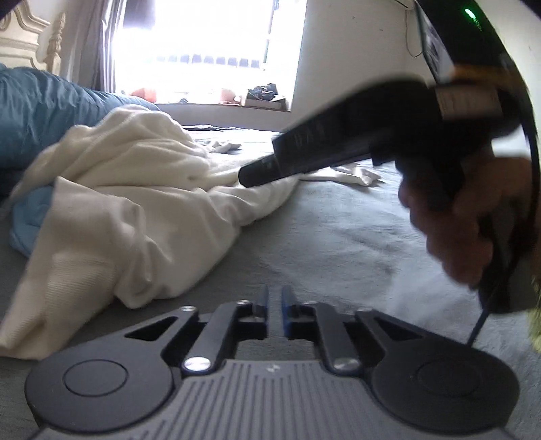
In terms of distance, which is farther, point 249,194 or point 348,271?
point 249,194

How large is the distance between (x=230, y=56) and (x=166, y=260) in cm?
264.2

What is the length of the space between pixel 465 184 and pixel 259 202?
0.824ft

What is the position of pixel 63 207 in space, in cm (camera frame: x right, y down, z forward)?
(-21.7, -2.5, 19.0)

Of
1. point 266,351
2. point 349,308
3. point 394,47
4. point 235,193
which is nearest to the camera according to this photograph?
point 266,351

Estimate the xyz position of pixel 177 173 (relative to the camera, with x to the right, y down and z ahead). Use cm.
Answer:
(-12.3, -7.4, 29.8)

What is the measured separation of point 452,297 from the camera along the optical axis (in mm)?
214

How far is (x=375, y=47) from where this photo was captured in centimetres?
175.4

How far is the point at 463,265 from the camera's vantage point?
121 mm

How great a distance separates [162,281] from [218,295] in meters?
0.050

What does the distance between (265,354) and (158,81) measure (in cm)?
265.6

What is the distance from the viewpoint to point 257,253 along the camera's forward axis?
0.263 metres

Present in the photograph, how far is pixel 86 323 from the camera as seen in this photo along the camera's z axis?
0.472ft

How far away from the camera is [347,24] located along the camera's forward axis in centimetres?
161.2

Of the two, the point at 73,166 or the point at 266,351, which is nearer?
the point at 266,351

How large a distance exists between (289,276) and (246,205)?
11.2 cm

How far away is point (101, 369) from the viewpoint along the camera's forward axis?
0.166 feet

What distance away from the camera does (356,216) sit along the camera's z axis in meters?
0.379

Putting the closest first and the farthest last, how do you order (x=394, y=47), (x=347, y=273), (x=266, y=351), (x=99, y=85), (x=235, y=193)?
(x=266, y=351) → (x=347, y=273) → (x=235, y=193) → (x=99, y=85) → (x=394, y=47)

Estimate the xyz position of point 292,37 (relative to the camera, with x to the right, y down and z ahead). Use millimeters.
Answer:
(172, -1736, 1752)

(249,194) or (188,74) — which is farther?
(188,74)

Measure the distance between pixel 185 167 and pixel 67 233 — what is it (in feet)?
0.576

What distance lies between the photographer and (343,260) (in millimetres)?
264
